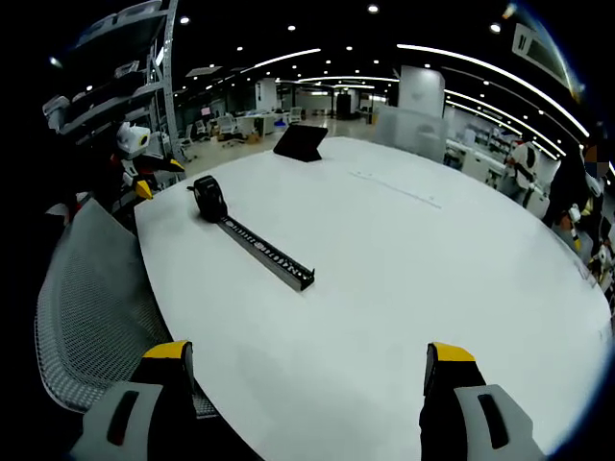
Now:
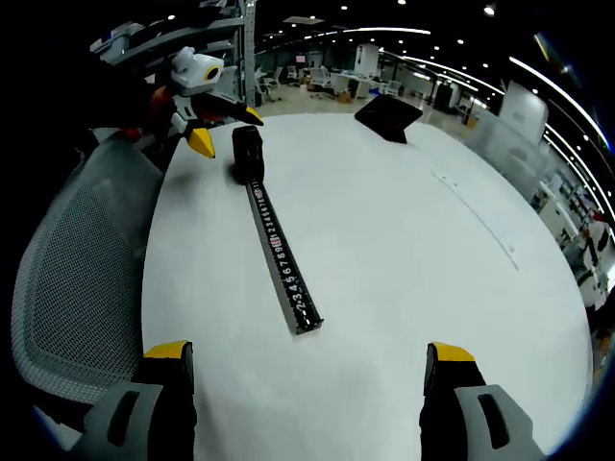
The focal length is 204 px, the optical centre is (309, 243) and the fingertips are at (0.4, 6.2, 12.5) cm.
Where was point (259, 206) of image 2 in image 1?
[235, 230]
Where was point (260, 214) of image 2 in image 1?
[240, 235]
